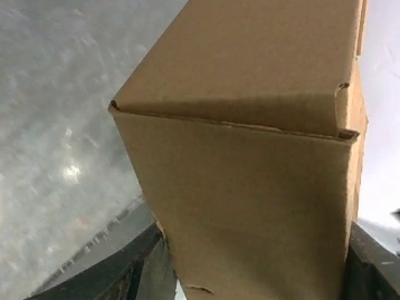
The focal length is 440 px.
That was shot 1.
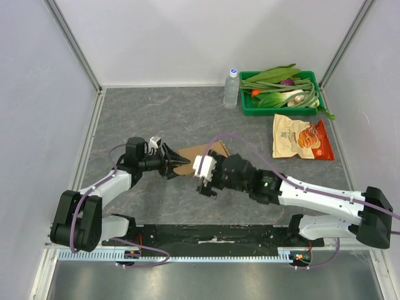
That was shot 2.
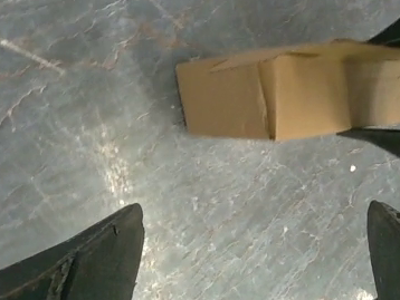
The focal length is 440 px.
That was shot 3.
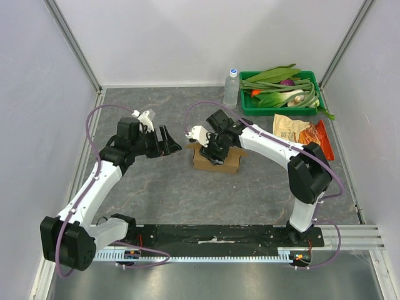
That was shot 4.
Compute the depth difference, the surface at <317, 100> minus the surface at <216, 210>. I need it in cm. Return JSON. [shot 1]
{"estimate_cm": -2.4}
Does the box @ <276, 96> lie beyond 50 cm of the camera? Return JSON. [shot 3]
{"estimate": false}
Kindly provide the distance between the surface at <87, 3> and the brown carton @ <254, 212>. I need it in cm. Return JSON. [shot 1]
{"estimate_cm": 18.0}
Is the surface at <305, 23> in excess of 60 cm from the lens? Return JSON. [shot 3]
{"estimate": false}
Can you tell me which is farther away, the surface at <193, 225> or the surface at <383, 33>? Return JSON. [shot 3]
{"estimate": "surface at <193, 225>"}
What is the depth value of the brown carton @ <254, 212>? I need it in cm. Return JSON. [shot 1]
{"estimate_cm": 9.5}
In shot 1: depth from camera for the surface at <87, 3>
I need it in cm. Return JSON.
{"estimate_cm": 23.6}
